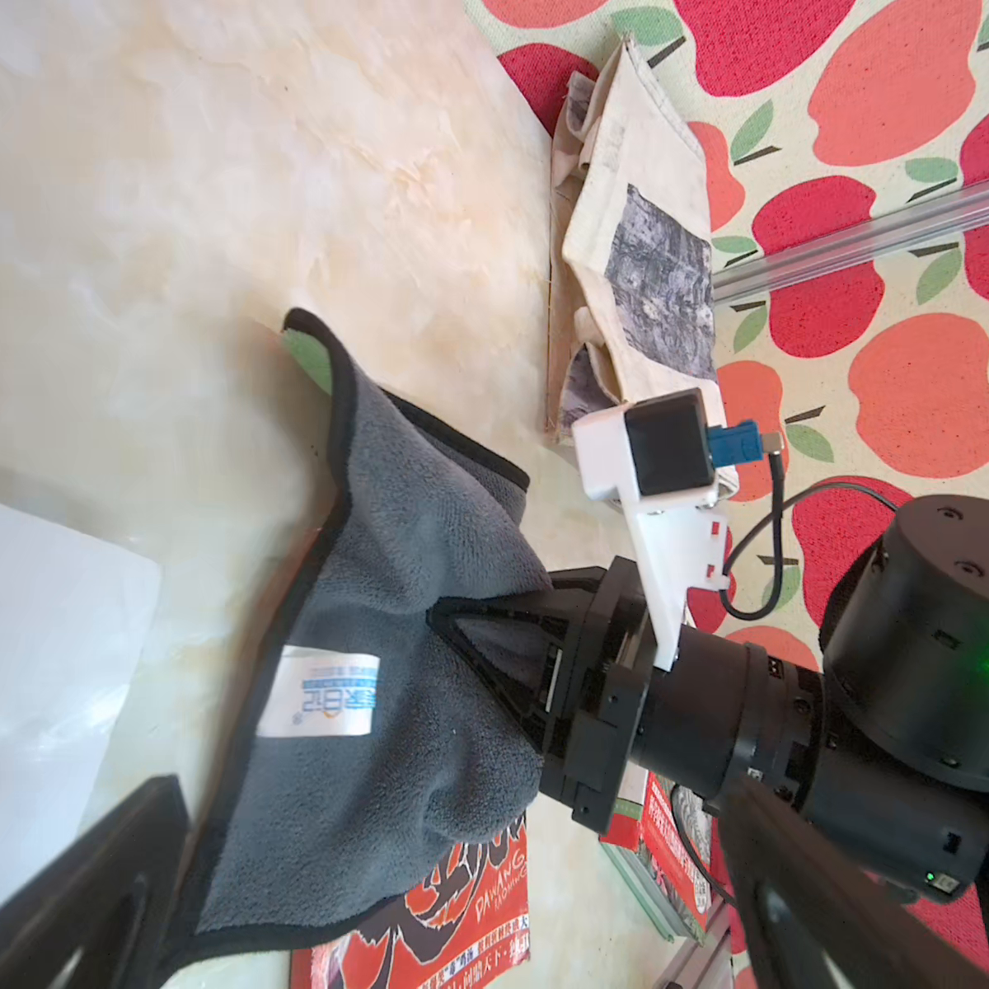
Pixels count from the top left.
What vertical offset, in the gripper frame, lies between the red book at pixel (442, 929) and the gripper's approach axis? 21.0 centimeters down
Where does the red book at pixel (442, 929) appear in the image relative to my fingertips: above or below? below
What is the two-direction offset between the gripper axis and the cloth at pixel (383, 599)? 2.9 centimeters left, 5.8 centimeters down
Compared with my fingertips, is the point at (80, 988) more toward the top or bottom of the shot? bottom
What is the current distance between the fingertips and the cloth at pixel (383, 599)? 14.2 centimeters
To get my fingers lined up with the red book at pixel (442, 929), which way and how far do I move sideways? 0.5 centimeters left
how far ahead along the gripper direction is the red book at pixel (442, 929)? 8.4 centimeters
